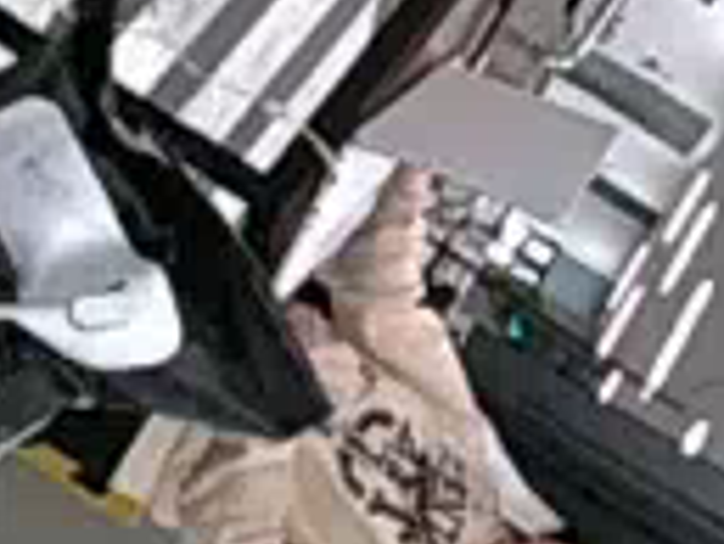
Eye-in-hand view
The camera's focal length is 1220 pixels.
Operator: The surface at x=305, y=86 — depth?
Robot: 5.20 m
Operator: How far is it from the surface at x=204, y=541 over to the surface at x=345, y=260?
Robot: 0.43 m
Operator: Measure the straight-line distance from the surface at x=524, y=159 to the surface at x=305, y=86.
Robot: 3.90 m
Operator: the camera and the surface at x=345, y=260 more than 3 m apart?
Robot: no
Operator: The surface at x=412, y=440 and the surface at x=440, y=8: which of them is farther from the lens?
Robot: the surface at x=412, y=440
Operator: How far is the surface at x=412, y=440 away from the surface at x=373, y=457?
Robot: 0.07 m
